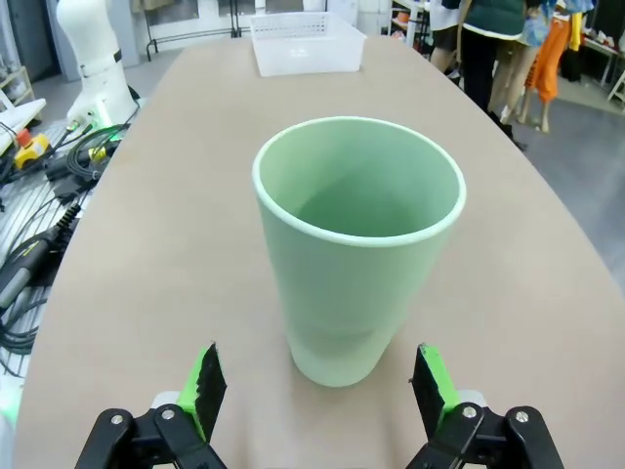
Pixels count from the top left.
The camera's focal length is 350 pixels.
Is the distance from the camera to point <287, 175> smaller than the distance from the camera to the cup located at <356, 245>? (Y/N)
N
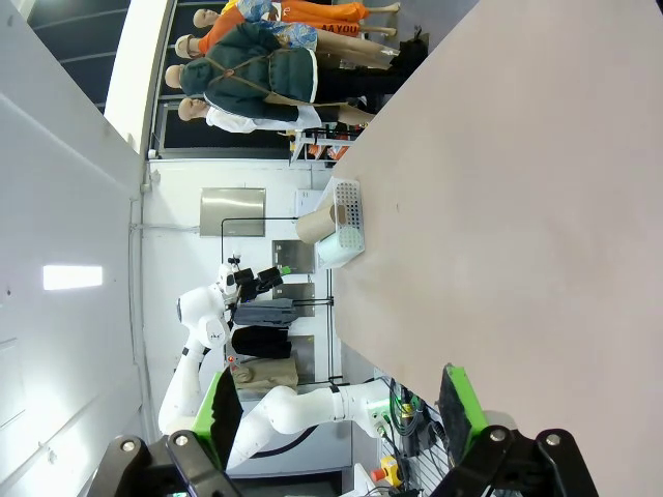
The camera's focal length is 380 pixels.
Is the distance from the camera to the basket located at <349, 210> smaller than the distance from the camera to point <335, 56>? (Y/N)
Y
